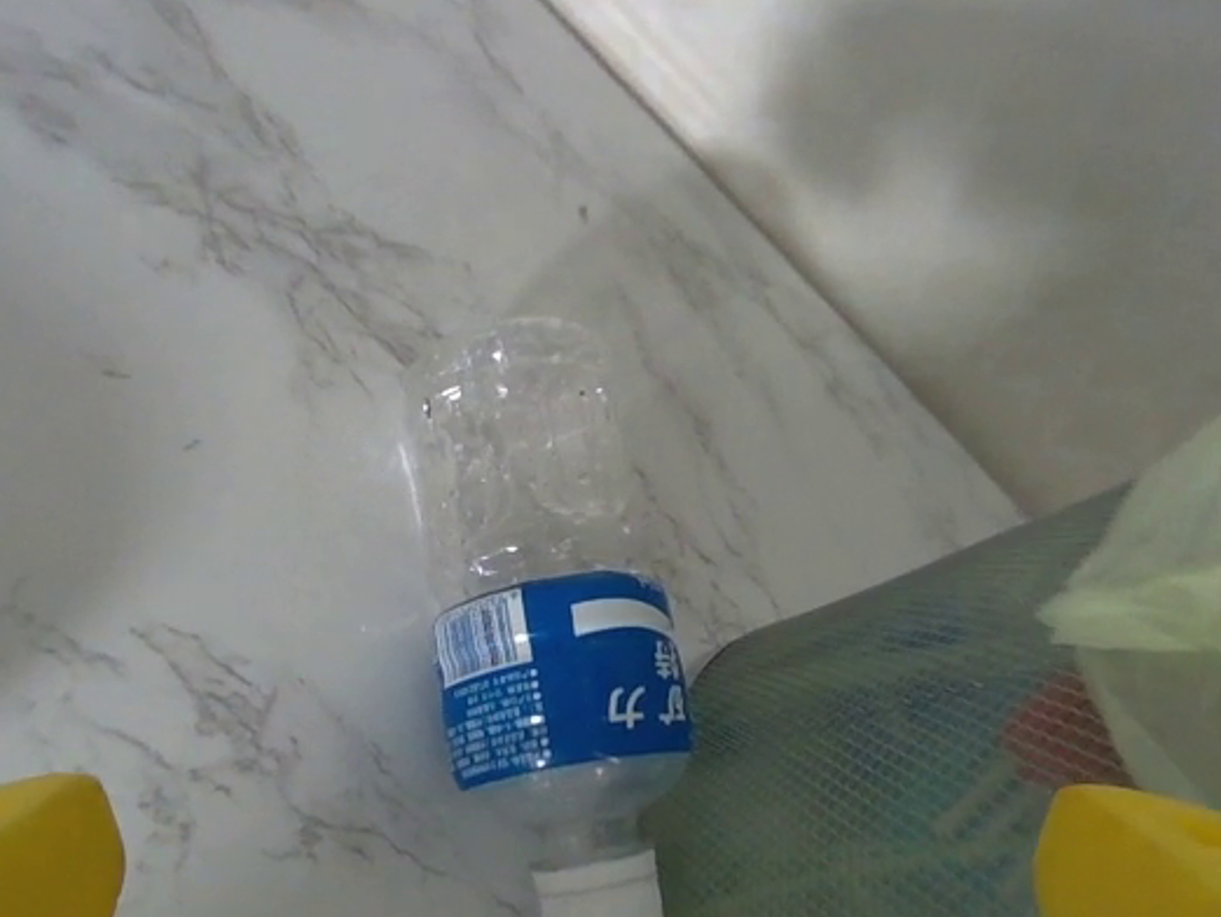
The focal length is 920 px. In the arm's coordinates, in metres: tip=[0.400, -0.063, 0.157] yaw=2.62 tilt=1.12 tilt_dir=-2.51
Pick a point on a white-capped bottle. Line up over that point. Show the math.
White-capped bottle: at (557, 658)
Spot straight below the gripper: (150, 901)
Gap right in the picture ≈ 0.065 m
Gap up in the picture ≈ 0.055 m
Picture right, in the arm's axes = (cos(yaw), sin(yaw)) = (cos(2.62), sin(2.62)) = (-0.867, 0.498)
Picture up, in the arm's axes = (-sin(yaw), cos(yaw)) = (-0.498, -0.867)
Move = gap right × picture right + gap up × picture up = 0.065 × (-0.867, 0.498) + 0.055 × (-0.498, -0.867) = (-0.084, -0.015) m
New position = tip + move = (0.400, -0.063) + (-0.084, -0.015) = (0.316, -0.078) m
Length of the move = √((-0.084)² + (-0.015)²) = 0.085 m
Already lined up (within 0.02 m)? 0.085 ≥ 0.02, so no
